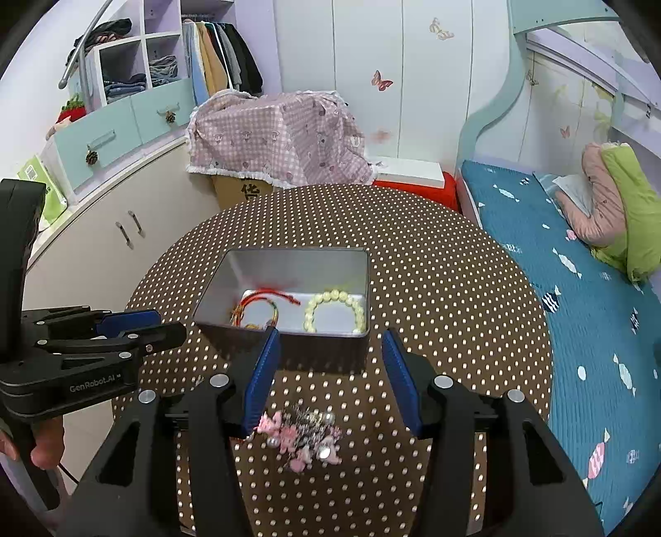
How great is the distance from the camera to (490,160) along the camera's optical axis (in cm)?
123.9

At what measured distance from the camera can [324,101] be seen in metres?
1.050

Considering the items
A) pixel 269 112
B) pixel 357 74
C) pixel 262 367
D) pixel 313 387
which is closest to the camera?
pixel 262 367

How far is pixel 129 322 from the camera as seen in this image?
0.147 metres

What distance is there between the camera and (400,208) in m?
0.409

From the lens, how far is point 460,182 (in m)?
1.236

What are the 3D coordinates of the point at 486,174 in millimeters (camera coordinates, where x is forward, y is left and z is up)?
(1150, -866, 523)

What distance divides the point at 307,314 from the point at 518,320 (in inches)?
9.56

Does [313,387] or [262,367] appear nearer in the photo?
[262,367]

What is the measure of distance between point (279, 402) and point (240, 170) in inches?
40.59

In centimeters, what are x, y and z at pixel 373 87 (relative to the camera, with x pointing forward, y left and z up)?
(118.8, -25.1, 104.9)

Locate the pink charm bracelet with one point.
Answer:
[304,433]

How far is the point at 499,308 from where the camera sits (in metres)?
0.247

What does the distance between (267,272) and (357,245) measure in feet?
0.446

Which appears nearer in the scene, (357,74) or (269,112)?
(269,112)

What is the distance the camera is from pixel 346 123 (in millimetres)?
1145

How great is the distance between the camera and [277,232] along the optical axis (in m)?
0.380

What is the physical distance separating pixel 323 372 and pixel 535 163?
1760 mm
